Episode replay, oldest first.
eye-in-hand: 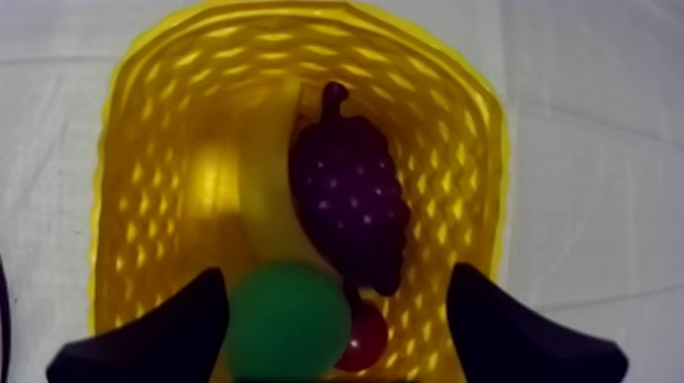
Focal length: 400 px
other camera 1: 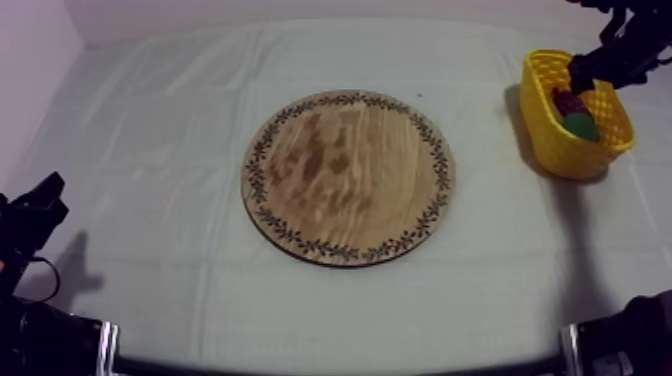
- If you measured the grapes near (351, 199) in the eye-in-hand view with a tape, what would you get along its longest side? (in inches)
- 4.5 inches
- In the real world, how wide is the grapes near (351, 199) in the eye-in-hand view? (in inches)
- 2.4 inches
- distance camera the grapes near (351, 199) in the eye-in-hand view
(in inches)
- 8.7 inches
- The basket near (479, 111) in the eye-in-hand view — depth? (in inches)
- 7.5 inches
